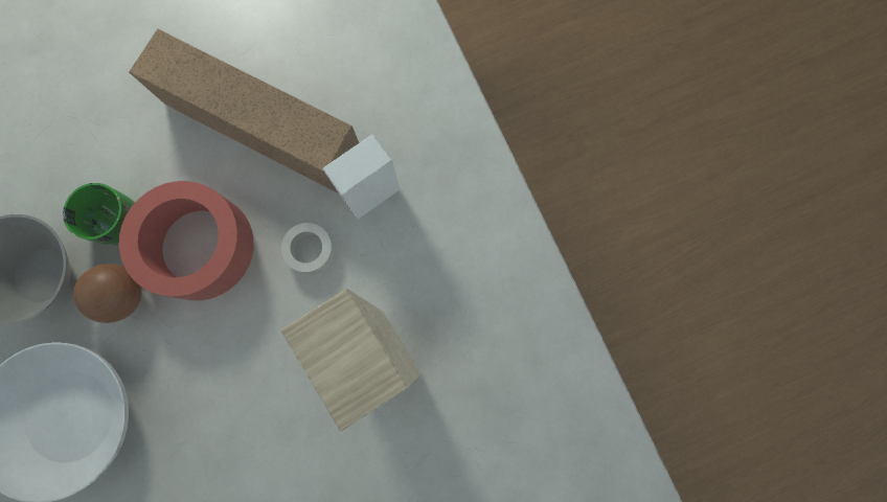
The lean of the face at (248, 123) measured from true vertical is 90°.
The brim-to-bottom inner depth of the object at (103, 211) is 3.9 cm.
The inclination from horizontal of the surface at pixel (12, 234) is 61°.
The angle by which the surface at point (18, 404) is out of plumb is 61°.
